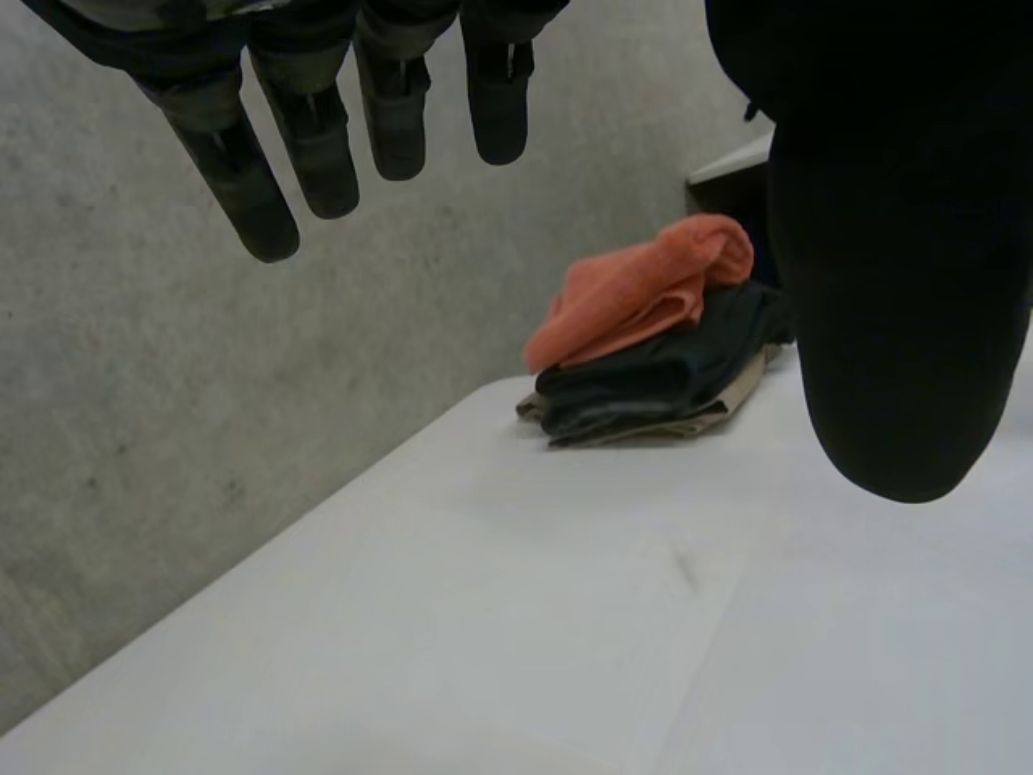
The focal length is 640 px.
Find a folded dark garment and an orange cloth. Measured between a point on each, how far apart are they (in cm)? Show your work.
Folded dark garment: at (662, 380), depth ≈ 55.3 cm
Orange cloth: at (638, 291), depth ≈ 55.8 cm
Offset across the image ≈ 8.1 cm
Depth offset = 55.8 - 55.3 = 0.5 cm
Straight-line distance = √(offset across the image² + depth offset²) = √(8.1² + 0.5²) = 8.1 cm
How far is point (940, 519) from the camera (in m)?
0.37
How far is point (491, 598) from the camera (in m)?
0.46
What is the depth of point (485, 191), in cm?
106.0
